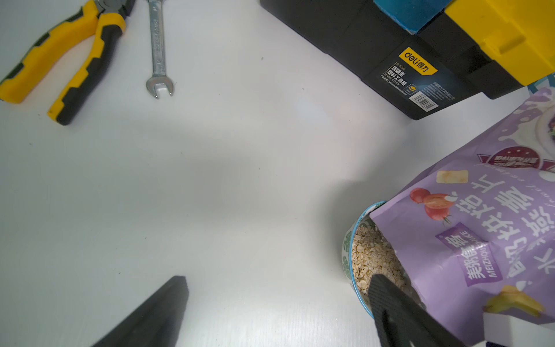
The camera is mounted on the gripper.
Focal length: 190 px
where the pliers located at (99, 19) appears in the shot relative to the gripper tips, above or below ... above
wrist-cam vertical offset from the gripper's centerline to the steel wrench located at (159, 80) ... up 0.077 metres
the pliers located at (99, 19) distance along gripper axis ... 0.181 metres
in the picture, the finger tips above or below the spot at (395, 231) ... below
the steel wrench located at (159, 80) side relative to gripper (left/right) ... left
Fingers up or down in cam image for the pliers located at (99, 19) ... up
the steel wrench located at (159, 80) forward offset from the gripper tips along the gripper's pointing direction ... 0.175 metres
